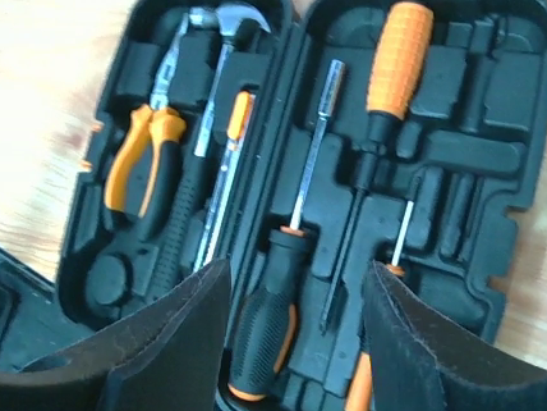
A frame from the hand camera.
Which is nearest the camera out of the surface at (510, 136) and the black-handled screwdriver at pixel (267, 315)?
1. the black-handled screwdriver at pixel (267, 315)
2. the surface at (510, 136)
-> 2
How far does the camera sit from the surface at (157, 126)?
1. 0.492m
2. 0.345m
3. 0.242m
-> 2
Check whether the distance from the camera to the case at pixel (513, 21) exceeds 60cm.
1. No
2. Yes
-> 1
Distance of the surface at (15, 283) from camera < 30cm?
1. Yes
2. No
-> 2
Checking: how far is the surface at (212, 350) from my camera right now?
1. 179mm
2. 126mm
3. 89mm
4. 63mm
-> 2
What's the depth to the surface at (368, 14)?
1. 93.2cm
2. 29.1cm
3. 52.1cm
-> 2
